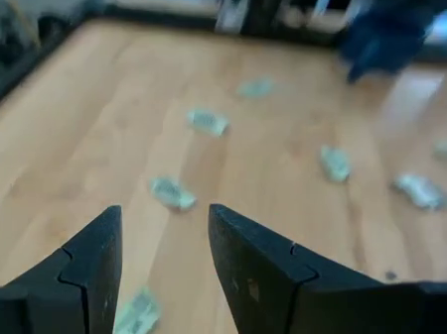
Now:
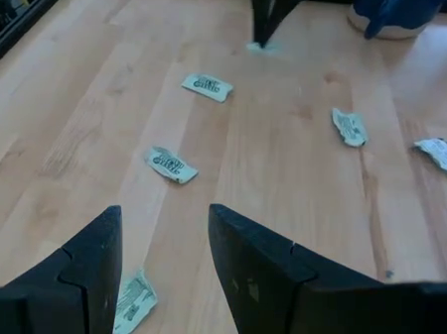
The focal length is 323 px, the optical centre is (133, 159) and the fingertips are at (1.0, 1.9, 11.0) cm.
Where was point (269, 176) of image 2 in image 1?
[263, 207]
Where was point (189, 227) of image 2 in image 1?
[189, 250]
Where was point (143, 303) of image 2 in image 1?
[147, 318]
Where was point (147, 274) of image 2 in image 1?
[150, 290]
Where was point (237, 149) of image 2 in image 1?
[233, 180]
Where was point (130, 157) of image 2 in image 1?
[135, 184]
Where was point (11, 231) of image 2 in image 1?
[24, 248]
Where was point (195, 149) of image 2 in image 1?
[194, 179]
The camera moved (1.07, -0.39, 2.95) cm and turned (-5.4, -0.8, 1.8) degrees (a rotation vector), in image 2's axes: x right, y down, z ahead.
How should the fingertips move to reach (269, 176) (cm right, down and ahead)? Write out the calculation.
Match in image 1: (263, 207)
Lens distortion: small
With the camera's turn undone = (263, 207) rotated by (5.4, 0.8, -1.8) degrees = (268, 172)
Parallax in y = 172 - 176 = -4 px, too small to triangulate
Depth by eye ≈ 32.8 cm
Right of the camera = (x - centre x) × depth / focal length = (269 - 133) × 32.8 / 323 = 13.8 cm
Down from the camera = (y - centre y) × depth / focal length = (176 - 159) × 32.8 / 323 = 1.7 cm
From the fingertips = (right, down, depth) - fingertips = (13.8, 1.7, 32.8) - (1.0, 1.9, 11.0) = (12.8, -0.2, 21.8) cm
Would the fingertips close on that exact spot? no
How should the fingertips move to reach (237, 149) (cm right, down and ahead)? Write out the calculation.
Match in image 1: (233, 180)
Lens distortion: small
With the camera's turn undone = (233, 180) rotated by (5.4, 0.8, -1.8) degrees = (238, 146)
Parallax in y = 146 - 149 = -3 px, too small to triangulate
Depth by eye ≈ 35.3 cm
Right of the camera = (x - centre x) × depth / focal length = (237 - 133) × 35.3 / 323 = 11.4 cm
Down from the camera = (y - centre y) × depth / focal length = (149 - 159) × 35.3 / 323 = -1.1 cm
From the fingertips = (right, down, depth) - fingertips = (11.4, -1.1, 35.3) - (1.0, 1.9, 11.0) = (10.4, -3.0, 24.3) cm
Would the fingertips close on that exact spot? no
